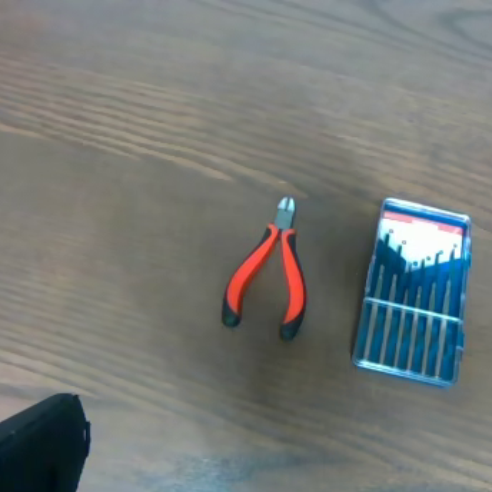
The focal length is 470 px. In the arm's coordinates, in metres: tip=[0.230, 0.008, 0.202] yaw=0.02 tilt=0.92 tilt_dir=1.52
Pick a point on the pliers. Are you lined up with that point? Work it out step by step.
Pliers: pixel (281, 229)
Going straight down, the gripper lands at: (280, 464)
Offset right in the image ~ -0.006 m
Offset up in the image ~ 0.161 m
Image right, in the arm's axes = (cos(yaw), sin(yaw)) = (cos(0.02), sin(0.02)) = (1.000, 0.020)
Image up, in the arm's axes = (-sin(yaw), cos(yaw)) = (-0.020, 1.000)
Move = offset right * image right + offset up * image up = -0.006 * (1.000, 0.020) + 0.161 * (-0.020, 1.000) = (-0.009, 0.161) m
Target = tip + move = (0.230, 0.008) + (-0.009, 0.161) = (0.221, 0.169) m
Length of the move = sqrt((-0.009)**2 + 0.161**2) = 0.161 m
Lined up (within 0.02 m)? 0.161 >= 0.02, so no
